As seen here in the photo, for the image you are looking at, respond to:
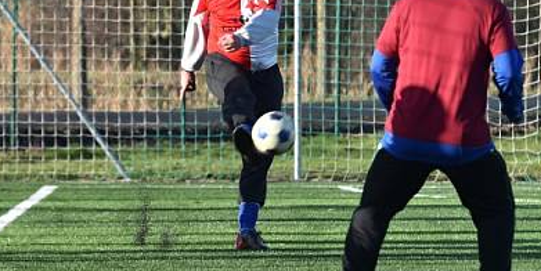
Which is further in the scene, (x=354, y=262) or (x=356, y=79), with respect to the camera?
(x=356, y=79)

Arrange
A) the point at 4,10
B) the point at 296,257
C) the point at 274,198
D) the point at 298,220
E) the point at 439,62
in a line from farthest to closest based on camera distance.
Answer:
the point at 4,10
the point at 274,198
the point at 298,220
the point at 296,257
the point at 439,62

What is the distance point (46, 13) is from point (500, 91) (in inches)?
973

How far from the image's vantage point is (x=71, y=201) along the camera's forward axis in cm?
2843

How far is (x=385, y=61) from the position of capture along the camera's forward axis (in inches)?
550

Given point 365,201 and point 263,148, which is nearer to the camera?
point 365,201

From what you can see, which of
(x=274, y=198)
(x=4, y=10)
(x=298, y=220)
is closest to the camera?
(x=298, y=220)

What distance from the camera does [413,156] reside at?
13.8 metres

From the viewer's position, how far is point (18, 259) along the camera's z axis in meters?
18.9

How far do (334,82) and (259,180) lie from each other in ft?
53.9

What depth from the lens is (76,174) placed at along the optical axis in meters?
35.5

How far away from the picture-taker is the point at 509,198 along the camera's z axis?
1416 centimetres

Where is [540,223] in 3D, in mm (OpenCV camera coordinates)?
(2082, 678, 23977)

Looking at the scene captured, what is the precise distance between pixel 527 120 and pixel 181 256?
19797 mm

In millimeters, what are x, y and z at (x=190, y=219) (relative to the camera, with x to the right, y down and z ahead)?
(-637, 664, 24594)

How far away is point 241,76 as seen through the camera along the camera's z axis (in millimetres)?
20716

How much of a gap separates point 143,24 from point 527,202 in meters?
11.0

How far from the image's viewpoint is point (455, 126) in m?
13.7

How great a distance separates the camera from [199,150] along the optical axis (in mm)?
39212

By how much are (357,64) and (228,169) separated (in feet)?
6.96

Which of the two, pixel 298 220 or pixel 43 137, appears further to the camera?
pixel 43 137

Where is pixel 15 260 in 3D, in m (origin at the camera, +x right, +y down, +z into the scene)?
(-1.54, 0.76, 18.76)

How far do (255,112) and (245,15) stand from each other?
65cm
